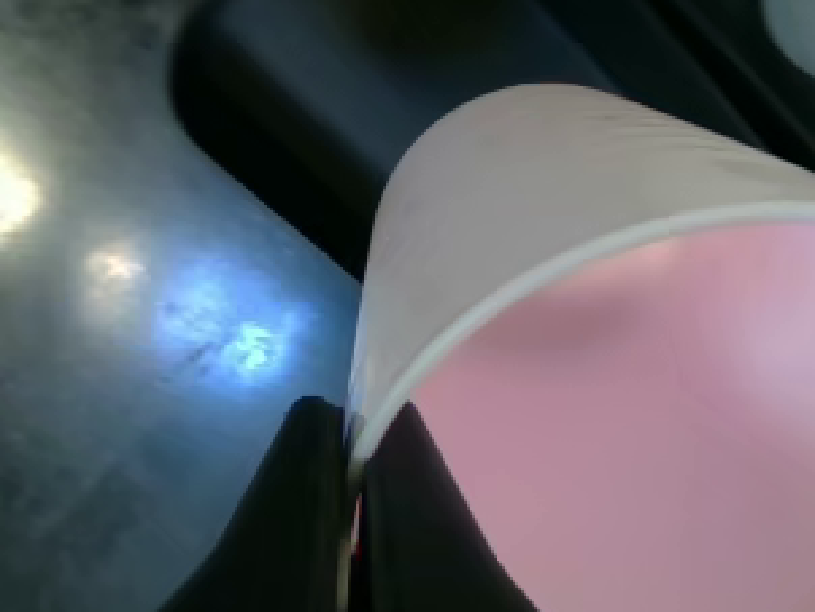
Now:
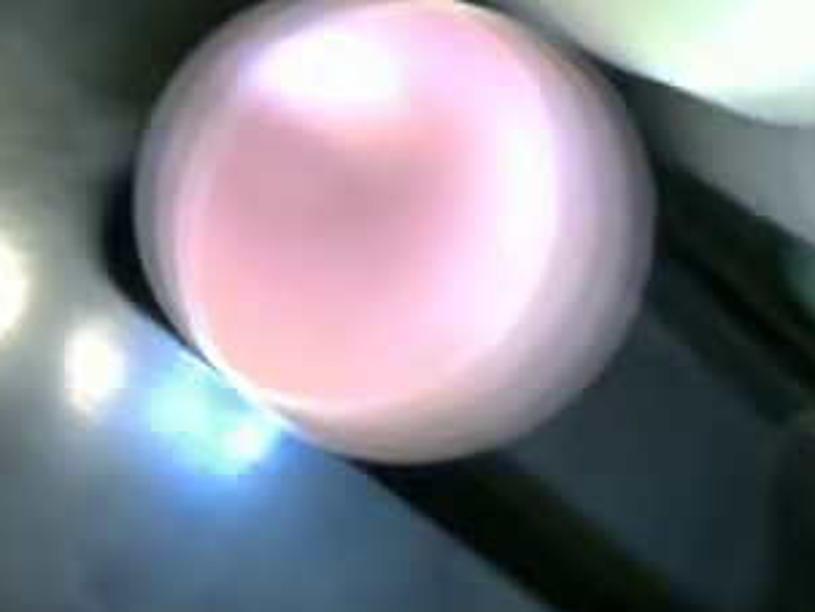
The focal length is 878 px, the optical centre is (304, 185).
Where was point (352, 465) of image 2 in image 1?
hidden
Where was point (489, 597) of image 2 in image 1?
hidden
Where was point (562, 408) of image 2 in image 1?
hidden
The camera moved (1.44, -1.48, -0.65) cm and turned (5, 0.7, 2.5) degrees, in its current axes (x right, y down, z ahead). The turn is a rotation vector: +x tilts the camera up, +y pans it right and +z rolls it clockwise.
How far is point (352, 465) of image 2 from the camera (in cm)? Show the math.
Match in image 1: hidden, so can't triangulate
Depth ≈ 25.2 cm
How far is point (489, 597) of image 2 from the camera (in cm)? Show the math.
Match in image 1: hidden, so can't triangulate
Depth ≈ 26.8 cm
